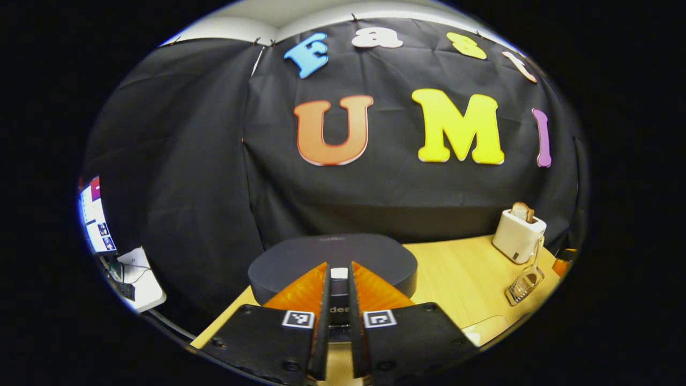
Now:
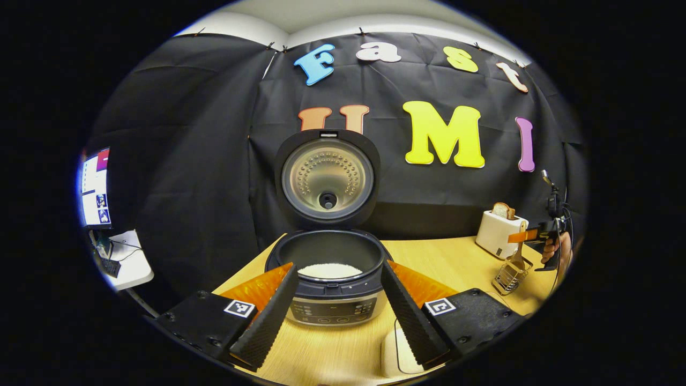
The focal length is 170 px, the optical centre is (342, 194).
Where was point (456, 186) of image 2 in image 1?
[474, 186]
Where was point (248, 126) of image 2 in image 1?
[241, 129]
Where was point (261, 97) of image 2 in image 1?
[251, 95]
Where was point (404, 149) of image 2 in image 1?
[417, 145]
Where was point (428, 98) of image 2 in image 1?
[439, 85]
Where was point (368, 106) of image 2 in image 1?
[372, 96]
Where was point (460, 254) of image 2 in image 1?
[476, 260]
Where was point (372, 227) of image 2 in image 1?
[385, 232]
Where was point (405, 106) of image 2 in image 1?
[414, 95]
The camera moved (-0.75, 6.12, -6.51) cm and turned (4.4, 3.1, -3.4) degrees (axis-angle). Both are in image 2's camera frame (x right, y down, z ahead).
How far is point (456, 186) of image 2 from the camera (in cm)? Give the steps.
In image 1: (474, 186)
Lens distortion: too large to triangulate
Estimated depth: about 53.3 cm
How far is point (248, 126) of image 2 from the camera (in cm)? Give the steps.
In image 1: (241, 129)
Lens distortion: too large to triangulate
Estimated depth: about 68.3 cm
